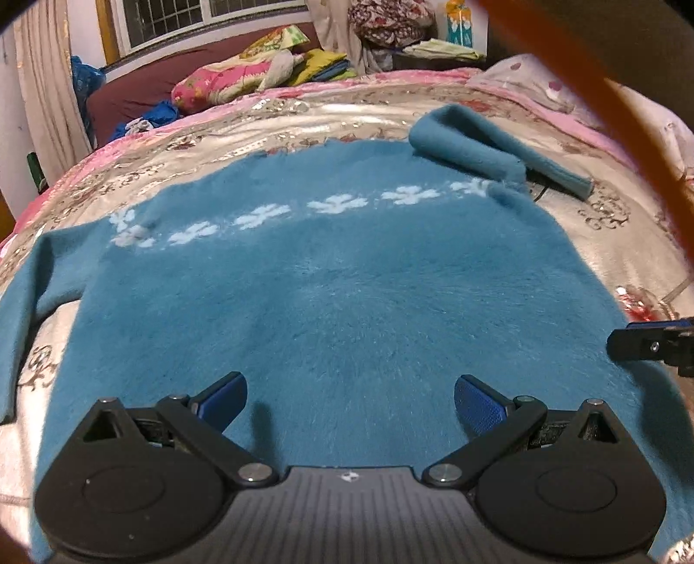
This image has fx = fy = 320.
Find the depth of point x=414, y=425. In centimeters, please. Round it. 14cm
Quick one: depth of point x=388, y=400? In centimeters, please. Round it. 15cm
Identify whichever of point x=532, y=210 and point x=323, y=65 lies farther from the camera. point x=323, y=65
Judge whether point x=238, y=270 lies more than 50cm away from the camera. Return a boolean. false
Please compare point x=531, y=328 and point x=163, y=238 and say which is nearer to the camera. point x=531, y=328
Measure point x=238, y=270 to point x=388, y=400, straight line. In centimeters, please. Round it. 14cm
